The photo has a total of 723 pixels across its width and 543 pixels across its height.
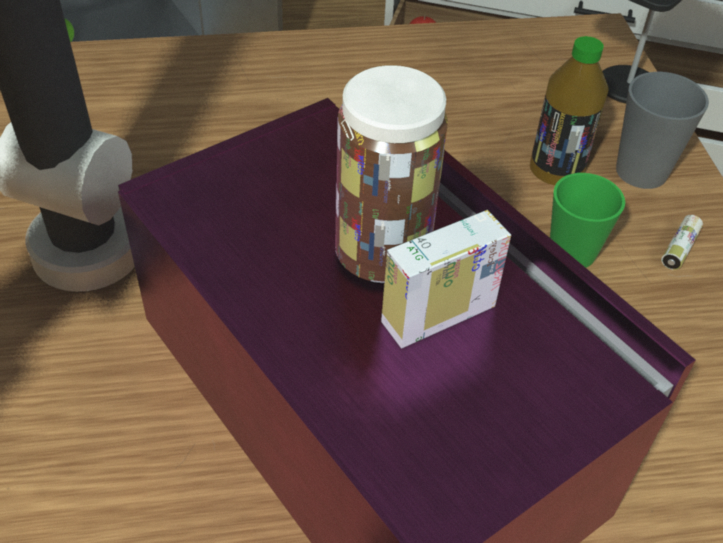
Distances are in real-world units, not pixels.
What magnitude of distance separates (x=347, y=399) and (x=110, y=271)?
1.197ft

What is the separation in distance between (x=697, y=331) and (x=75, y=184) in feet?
1.983

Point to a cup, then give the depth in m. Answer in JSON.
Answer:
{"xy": [655, 133], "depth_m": 0.949}

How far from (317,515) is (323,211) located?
240mm

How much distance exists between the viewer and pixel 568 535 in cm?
68.1

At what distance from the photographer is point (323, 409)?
60.5cm

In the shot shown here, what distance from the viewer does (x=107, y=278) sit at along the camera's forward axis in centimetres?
87.9

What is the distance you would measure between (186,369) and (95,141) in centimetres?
22.0

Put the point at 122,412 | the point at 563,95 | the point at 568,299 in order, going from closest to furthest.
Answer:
the point at 568,299 < the point at 122,412 < the point at 563,95

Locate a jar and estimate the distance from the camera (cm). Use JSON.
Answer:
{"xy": [387, 165], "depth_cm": 59.0}

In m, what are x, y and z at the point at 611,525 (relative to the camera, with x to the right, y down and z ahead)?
(0.206, 0.209, 0.737)

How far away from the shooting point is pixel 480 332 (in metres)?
0.654

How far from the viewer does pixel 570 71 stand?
926 millimetres

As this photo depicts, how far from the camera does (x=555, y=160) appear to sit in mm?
991

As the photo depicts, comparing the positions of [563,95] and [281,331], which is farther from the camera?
[563,95]

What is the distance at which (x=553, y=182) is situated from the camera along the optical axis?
1.013m

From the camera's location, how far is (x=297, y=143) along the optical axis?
790 mm

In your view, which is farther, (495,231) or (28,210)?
(28,210)

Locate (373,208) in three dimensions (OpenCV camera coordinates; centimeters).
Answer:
(0.9, -4.3, 62.1)
